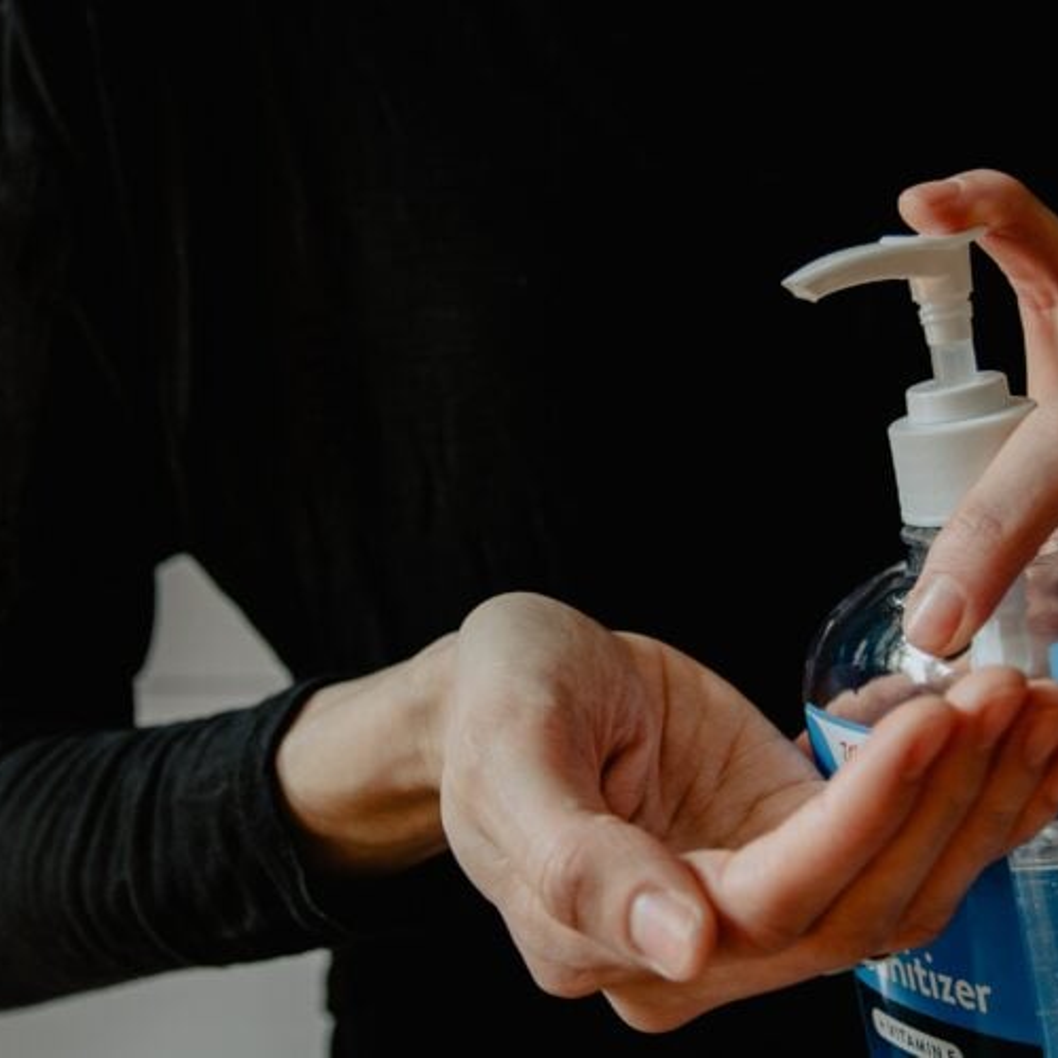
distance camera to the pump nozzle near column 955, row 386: 0.561 m.
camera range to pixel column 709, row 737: 0.591 m.
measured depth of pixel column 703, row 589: 0.766 m.
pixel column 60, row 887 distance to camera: 0.697 m.
